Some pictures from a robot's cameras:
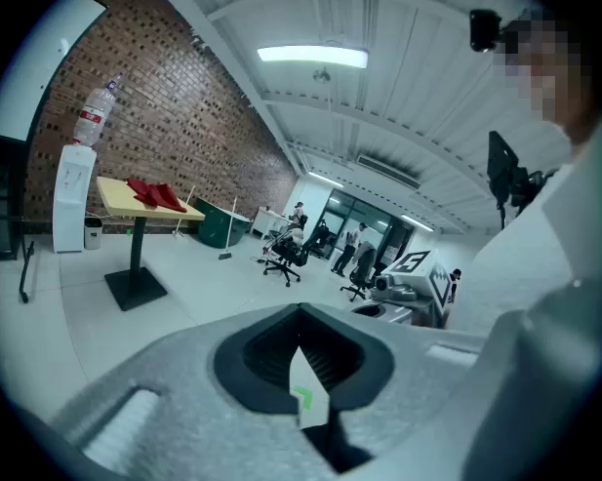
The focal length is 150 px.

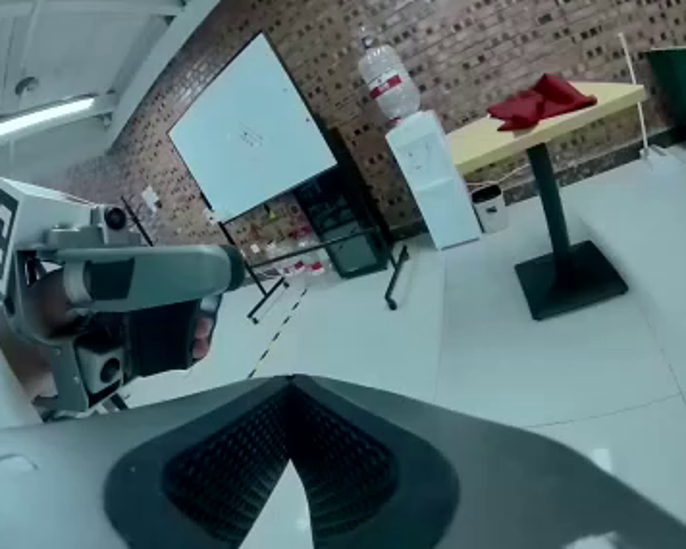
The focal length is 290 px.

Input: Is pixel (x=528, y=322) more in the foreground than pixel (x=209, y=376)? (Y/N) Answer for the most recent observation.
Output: Y.
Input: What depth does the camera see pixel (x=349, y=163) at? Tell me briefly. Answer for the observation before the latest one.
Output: 314 centimeters from the camera.
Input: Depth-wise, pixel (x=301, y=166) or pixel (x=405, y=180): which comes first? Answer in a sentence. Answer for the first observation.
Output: It looks like pixel (x=405, y=180) is nearer.
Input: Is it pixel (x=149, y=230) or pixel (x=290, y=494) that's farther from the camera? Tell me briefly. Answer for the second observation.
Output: Probably pixel (x=149, y=230).
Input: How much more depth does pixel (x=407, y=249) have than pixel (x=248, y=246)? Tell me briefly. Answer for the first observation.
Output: Approximately 145 centimeters.
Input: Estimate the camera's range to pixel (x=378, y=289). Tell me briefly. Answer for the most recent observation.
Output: Depth: 197 centimeters.
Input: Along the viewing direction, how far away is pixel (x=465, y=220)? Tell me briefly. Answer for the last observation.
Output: Roughly 179 centimeters from the viewpoint.
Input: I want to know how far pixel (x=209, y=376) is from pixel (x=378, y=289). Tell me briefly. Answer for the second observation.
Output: Looks like 144 centimeters.
